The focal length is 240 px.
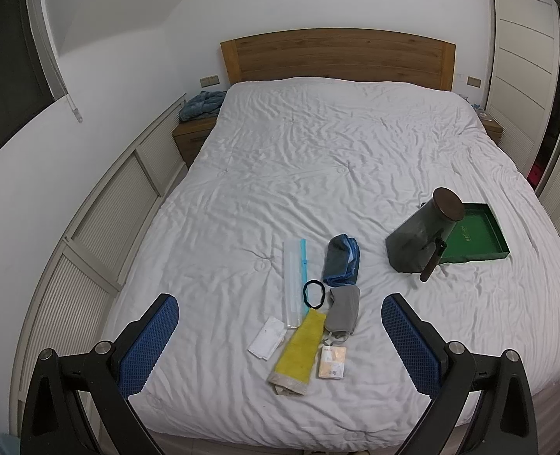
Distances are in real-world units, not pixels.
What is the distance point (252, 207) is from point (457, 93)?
209.1cm

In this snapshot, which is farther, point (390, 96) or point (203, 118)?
point (203, 118)

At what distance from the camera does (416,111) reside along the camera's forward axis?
1099mm

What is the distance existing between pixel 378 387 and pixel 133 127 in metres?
1.71

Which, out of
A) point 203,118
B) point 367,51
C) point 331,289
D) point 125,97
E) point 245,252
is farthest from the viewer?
point 203,118

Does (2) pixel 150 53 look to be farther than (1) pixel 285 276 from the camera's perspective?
Yes

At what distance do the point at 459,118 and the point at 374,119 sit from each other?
0.58m

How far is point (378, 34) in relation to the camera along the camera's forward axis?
1.19 meters

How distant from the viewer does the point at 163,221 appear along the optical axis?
76.7 cm

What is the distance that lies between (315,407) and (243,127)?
48.42 inches

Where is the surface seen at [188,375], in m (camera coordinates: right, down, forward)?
(-0.212, 0.341, 0.448)

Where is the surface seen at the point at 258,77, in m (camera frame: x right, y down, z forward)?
(-0.166, -1.175, 1.604)

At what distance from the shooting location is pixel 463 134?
96.7 cm

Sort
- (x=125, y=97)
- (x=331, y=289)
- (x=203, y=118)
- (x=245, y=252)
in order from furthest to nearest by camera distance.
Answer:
1. (x=203, y=118)
2. (x=125, y=97)
3. (x=245, y=252)
4. (x=331, y=289)

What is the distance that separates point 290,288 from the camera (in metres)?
0.58

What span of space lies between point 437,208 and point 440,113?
110.1 cm

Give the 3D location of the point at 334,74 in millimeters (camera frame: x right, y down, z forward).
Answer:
(419, -1164, 1516)

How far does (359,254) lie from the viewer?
1.960 feet

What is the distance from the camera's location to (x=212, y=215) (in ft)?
2.53

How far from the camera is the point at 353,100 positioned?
3.971 feet

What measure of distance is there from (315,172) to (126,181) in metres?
1.15

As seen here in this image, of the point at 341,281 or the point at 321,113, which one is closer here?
the point at 341,281

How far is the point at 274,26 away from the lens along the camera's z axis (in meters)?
1.28
